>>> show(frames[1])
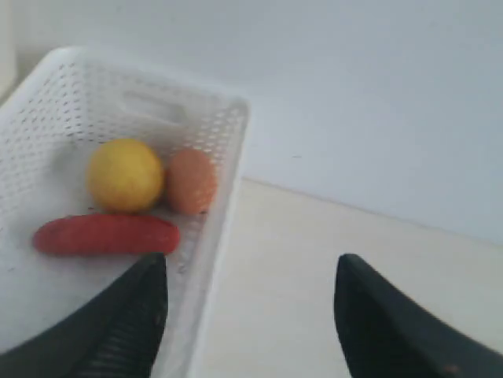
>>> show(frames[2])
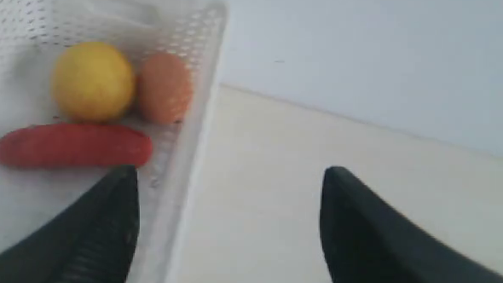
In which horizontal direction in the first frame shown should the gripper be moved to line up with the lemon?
left

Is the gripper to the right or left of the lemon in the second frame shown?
right

